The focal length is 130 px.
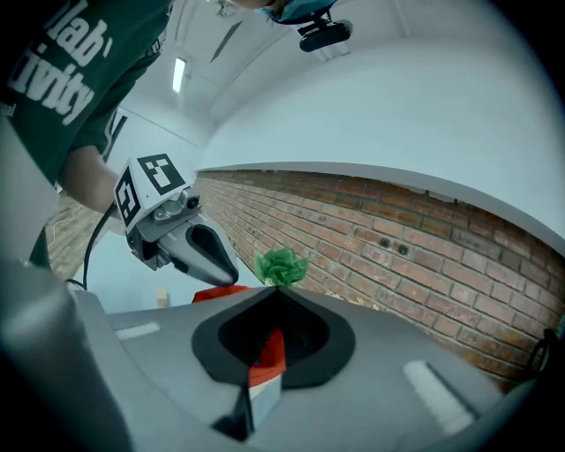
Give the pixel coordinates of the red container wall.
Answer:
[269, 349]

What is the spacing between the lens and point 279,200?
2.817 feet

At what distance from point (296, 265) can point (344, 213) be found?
370mm

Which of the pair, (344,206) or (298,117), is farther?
(298,117)

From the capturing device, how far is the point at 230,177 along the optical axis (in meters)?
1.540

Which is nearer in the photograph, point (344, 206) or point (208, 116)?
point (344, 206)

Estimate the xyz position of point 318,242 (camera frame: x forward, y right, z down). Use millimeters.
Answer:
(618, 171, 92)

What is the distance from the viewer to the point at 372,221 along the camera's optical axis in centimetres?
48.0

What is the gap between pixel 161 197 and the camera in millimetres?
117

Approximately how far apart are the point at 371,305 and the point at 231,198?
4.635 ft

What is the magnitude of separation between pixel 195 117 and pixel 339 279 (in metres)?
4.894

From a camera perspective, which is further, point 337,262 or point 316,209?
point 316,209

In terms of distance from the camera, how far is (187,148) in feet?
10.084

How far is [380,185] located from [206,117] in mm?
4719

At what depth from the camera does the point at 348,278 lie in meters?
0.491

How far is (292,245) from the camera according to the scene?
0.710m

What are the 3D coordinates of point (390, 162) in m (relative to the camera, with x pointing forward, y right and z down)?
(0.363, 0.373, -0.208)

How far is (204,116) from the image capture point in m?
2.973
